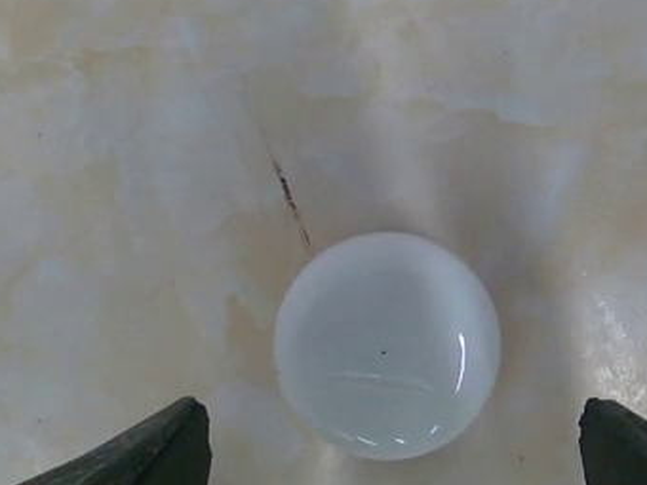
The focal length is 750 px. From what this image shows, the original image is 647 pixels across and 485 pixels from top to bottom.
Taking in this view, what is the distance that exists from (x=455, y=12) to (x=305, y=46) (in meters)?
0.035

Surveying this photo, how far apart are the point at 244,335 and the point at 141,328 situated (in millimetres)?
25

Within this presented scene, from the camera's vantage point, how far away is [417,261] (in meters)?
0.160

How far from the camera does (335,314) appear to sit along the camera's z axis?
16.1 centimetres

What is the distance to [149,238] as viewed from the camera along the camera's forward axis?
0.184 metres

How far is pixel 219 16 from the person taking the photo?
182 millimetres

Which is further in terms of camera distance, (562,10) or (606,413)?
(562,10)

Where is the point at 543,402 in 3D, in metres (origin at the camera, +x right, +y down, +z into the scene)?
(0.051, 0.037, 0.167)

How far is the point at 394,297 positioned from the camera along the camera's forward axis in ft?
0.520

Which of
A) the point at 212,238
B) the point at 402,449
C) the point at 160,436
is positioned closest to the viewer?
the point at 160,436

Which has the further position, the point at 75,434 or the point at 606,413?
the point at 75,434

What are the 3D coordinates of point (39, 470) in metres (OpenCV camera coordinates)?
(-0.069, 0.056, 0.186)

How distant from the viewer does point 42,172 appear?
18.8 centimetres

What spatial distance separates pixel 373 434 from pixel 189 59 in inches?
3.80

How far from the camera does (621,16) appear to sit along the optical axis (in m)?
0.167

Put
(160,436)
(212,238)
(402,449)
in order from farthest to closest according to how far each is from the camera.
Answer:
(212,238) → (402,449) → (160,436)

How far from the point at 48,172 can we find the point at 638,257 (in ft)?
0.460

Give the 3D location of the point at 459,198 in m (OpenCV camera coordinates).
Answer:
(0.032, -0.010, 0.172)

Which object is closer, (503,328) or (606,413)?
(606,413)

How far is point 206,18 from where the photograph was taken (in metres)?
0.183

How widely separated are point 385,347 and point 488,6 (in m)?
0.081

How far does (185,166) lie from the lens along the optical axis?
183 millimetres

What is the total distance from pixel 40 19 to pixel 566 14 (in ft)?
0.401
